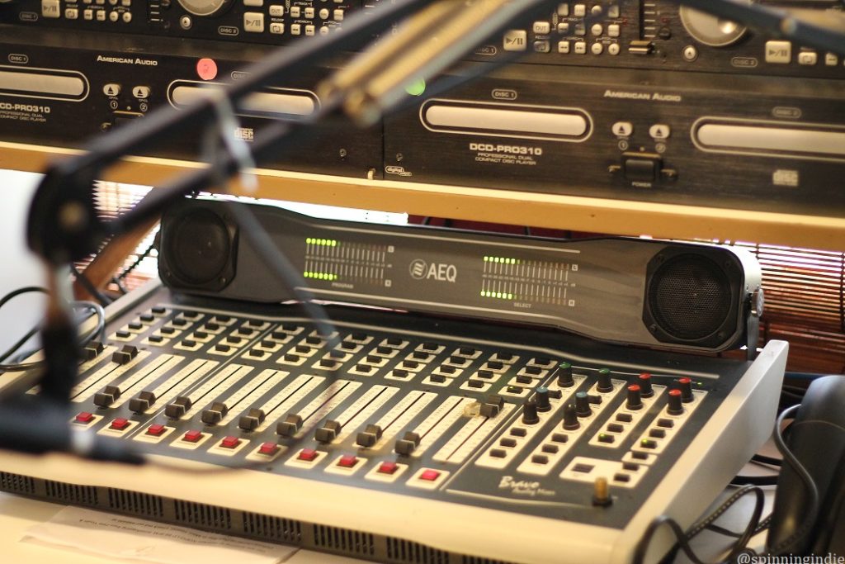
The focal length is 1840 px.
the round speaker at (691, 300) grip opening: 0.08m
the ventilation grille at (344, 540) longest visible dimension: 0.04m
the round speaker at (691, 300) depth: 1.45m
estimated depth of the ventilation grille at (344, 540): 1.30m
